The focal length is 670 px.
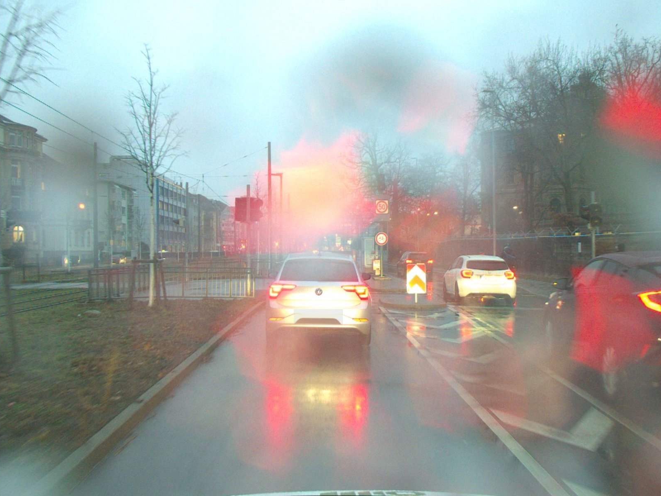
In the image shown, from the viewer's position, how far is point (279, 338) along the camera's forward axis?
32.3 ft

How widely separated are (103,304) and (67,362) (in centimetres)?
1122

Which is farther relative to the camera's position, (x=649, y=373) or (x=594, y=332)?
(x=594, y=332)

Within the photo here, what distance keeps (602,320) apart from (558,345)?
187 centimetres

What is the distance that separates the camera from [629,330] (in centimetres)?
639

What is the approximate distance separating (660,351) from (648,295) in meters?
0.58

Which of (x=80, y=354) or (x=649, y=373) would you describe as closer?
(x=649, y=373)

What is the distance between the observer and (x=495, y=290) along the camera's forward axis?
19.4 metres

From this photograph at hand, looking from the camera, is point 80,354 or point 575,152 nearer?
point 80,354

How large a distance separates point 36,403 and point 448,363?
1334 cm

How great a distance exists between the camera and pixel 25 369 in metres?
8.14

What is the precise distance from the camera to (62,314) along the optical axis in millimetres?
17073

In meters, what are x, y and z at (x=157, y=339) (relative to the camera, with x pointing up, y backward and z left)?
(-1.39, -10.59, 2.74)

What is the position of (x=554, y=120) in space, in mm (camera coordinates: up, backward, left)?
(8284, -45281, -15272)

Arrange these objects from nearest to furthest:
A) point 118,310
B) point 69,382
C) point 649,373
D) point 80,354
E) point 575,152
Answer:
point 649,373
point 69,382
point 80,354
point 118,310
point 575,152

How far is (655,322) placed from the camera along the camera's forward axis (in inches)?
242

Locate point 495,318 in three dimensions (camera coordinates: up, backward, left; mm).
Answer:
(-1953, -19346, -4802)

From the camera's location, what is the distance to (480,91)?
17.6 m

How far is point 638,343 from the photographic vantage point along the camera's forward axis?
6.22 meters

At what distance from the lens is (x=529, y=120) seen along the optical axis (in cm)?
4637

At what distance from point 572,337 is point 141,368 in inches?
214

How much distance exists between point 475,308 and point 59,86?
12771 mm

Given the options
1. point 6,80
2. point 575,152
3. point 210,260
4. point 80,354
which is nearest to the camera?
point 6,80
